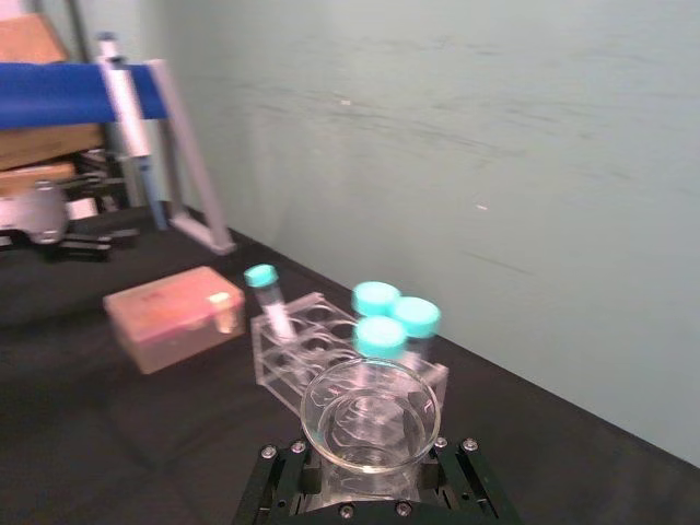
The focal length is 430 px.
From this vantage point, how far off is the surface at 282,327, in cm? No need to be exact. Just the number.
38

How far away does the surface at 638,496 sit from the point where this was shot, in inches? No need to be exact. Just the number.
13

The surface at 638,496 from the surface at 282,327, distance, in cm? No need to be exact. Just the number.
30

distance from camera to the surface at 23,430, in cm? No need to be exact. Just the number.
36

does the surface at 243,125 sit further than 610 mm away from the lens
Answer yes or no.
yes

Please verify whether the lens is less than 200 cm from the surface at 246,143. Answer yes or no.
yes

